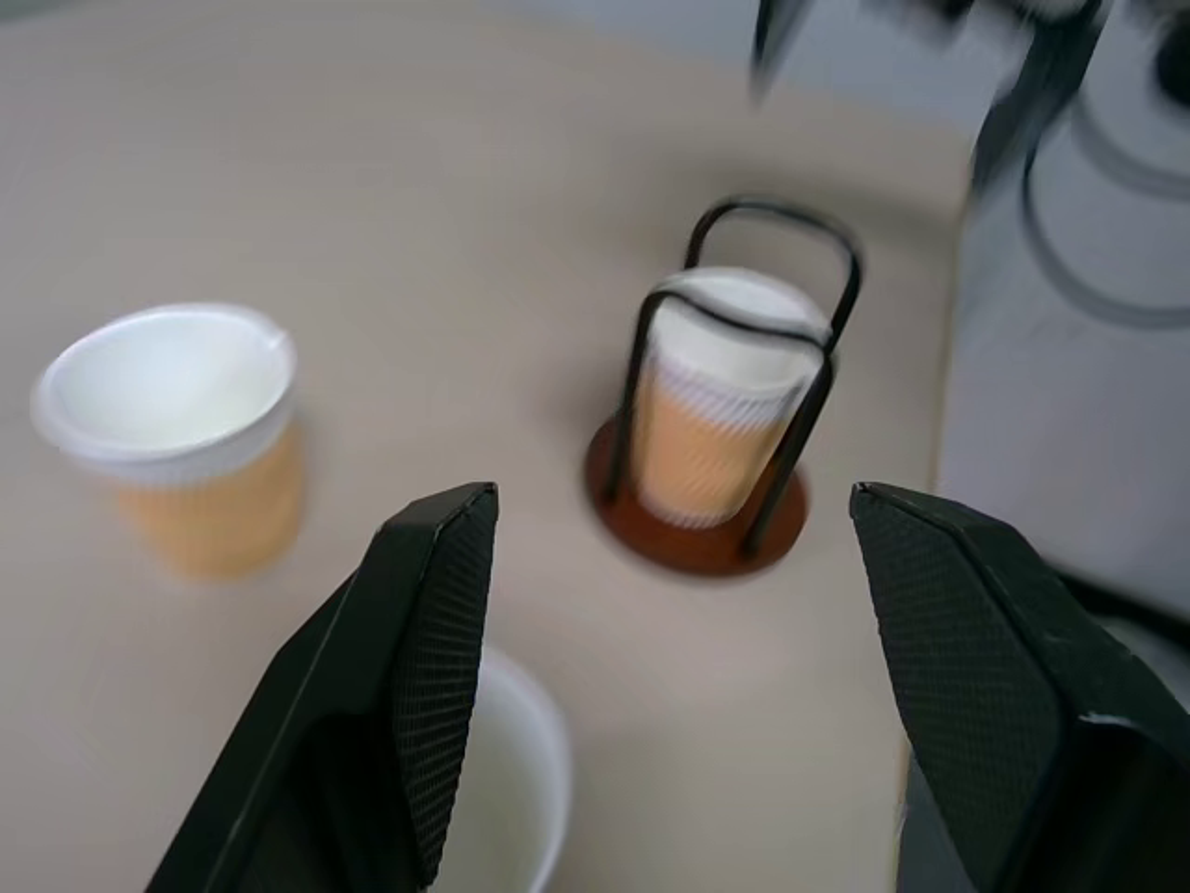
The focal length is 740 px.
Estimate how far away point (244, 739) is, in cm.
6.1
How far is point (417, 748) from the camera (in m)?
0.068
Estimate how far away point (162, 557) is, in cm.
25.2
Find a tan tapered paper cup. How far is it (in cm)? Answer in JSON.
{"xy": [720, 389], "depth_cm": 25.2}
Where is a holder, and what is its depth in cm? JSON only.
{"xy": [746, 544], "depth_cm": 30.2}
